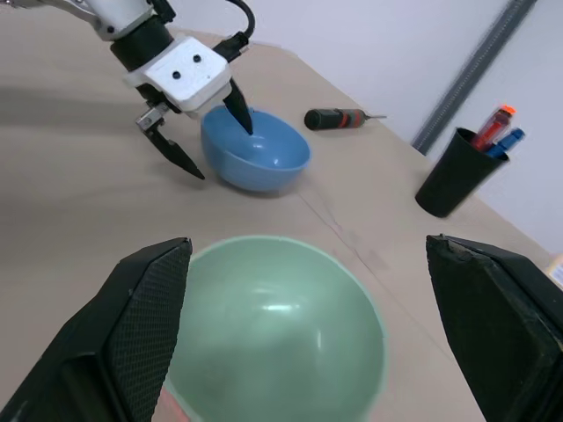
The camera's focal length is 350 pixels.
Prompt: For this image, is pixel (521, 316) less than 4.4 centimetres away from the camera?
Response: no

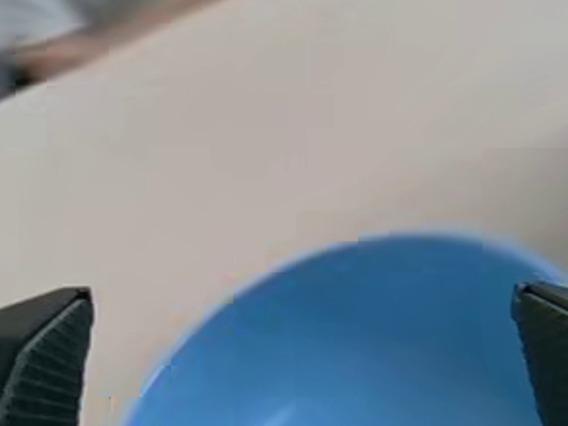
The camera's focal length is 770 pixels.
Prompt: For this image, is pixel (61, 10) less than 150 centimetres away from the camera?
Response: yes

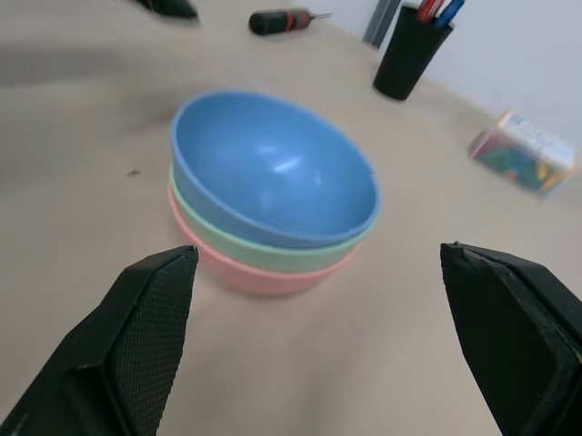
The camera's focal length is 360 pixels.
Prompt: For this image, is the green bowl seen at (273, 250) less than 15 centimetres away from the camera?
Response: no

